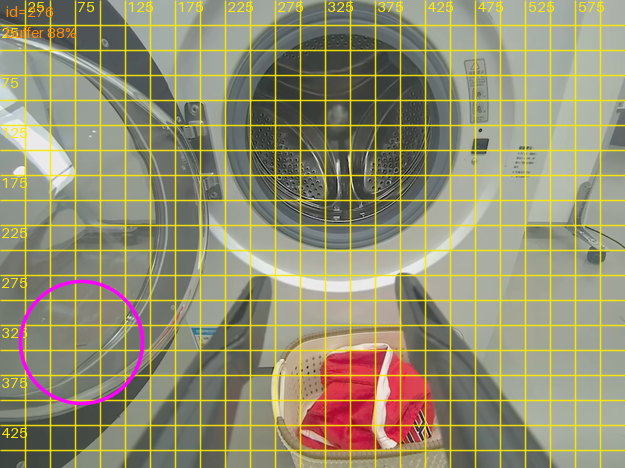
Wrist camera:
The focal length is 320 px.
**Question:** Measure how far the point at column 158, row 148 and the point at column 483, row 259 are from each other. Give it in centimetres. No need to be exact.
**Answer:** 43cm.

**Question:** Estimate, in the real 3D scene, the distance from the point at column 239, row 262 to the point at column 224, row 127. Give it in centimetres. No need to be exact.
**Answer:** 18cm.

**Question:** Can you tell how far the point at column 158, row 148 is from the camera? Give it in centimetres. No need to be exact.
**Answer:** 26cm.

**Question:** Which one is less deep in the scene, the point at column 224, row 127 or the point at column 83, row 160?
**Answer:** The point at column 83, row 160.

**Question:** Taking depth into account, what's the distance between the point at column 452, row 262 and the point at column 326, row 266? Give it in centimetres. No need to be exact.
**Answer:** 18cm.

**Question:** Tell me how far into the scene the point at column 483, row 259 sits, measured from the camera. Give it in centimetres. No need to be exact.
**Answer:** 45cm.

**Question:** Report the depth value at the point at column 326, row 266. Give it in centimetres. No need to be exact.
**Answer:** 47cm.

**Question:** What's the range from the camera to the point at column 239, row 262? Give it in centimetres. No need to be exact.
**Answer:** 44cm.

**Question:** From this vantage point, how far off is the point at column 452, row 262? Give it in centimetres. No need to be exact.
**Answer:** 45cm.

